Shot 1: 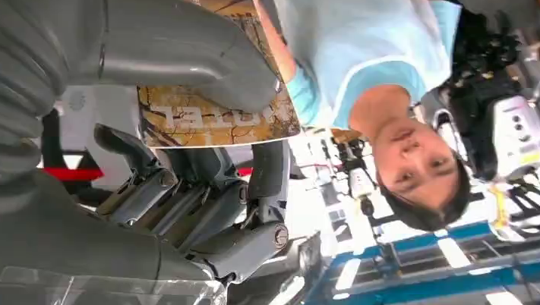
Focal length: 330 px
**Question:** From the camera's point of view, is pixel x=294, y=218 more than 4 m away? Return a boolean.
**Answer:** True

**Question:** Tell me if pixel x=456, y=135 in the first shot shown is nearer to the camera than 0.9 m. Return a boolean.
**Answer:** False

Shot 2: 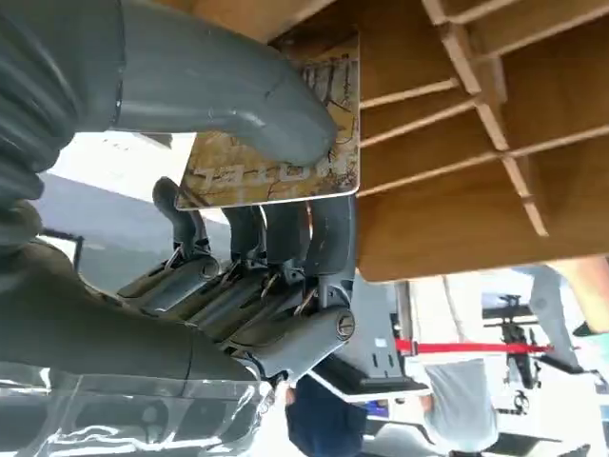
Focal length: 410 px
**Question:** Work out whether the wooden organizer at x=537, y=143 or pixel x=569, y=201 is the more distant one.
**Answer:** Pixel x=569, y=201.

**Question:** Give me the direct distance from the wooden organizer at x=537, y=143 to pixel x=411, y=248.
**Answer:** ~0.09 m.

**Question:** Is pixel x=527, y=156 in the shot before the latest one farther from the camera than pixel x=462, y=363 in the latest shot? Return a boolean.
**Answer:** False

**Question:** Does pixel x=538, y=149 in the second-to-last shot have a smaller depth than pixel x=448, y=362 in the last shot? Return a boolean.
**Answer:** True

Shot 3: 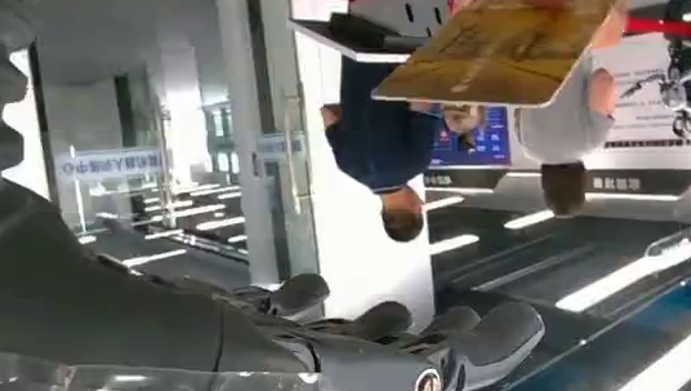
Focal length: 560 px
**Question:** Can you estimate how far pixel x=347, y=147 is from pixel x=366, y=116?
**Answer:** ~0.17 m.

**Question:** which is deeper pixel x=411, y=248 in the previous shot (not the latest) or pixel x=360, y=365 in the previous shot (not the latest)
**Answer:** Pixel x=360, y=365 in the previous shot (not the latest).

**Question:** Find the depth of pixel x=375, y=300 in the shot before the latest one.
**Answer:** ~1.59 m.

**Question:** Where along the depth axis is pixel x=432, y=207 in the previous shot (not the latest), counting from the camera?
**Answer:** ~0.22 m.

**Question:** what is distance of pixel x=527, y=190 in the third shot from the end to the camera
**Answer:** ~1.67 m.

